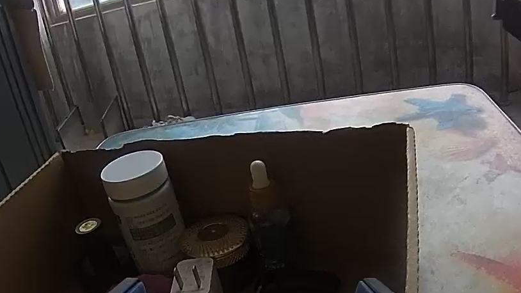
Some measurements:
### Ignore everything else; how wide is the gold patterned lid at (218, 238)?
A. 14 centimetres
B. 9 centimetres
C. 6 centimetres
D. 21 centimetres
C

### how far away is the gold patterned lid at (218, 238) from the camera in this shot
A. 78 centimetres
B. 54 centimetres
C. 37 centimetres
C

